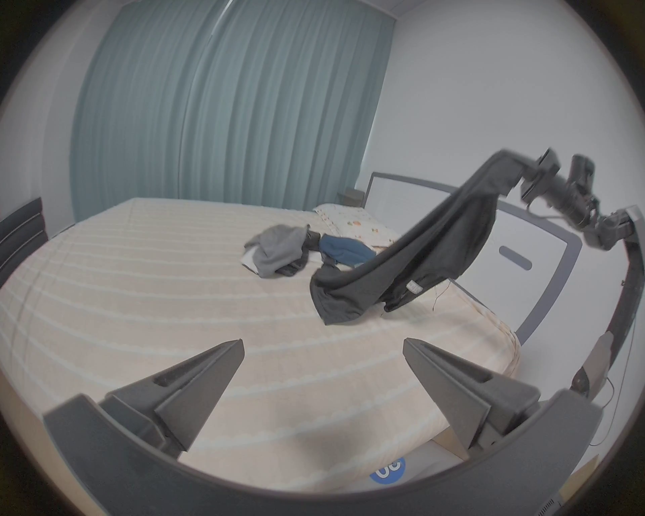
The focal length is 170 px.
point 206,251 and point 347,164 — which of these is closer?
point 206,251

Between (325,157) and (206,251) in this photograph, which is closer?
(206,251)

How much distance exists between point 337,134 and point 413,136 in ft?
2.46

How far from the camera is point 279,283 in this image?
0.49 m

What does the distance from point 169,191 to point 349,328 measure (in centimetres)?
183.0

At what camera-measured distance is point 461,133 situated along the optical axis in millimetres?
644

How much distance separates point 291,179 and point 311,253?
114.2cm

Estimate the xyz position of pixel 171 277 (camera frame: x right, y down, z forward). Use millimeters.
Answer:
(-408, 55, 380)

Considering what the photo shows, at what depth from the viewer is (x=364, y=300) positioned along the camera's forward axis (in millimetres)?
376

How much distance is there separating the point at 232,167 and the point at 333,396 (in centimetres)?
167.6

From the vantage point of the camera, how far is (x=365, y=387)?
26.3cm

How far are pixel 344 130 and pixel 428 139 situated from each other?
2.882ft

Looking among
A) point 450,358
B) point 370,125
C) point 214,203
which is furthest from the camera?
point 370,125

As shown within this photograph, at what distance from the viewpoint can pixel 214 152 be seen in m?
1.20

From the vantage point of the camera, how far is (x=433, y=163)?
845mm

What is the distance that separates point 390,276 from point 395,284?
0.05m

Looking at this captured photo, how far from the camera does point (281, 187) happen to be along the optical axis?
1.53 metres

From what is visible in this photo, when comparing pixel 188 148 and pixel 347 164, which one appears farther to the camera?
pixel 347 164

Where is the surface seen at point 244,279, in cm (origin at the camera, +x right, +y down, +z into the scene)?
(-21.7, 6.1, 46.2)

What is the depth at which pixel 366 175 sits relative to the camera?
1551 millimetres

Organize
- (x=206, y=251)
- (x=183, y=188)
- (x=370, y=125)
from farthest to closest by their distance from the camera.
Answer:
(x=370, y=125) → (x=183, y=188) → (x=206, y=251)

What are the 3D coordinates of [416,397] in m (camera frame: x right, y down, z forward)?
(0.181, 0.266, 0.248)

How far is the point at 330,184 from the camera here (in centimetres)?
170.4
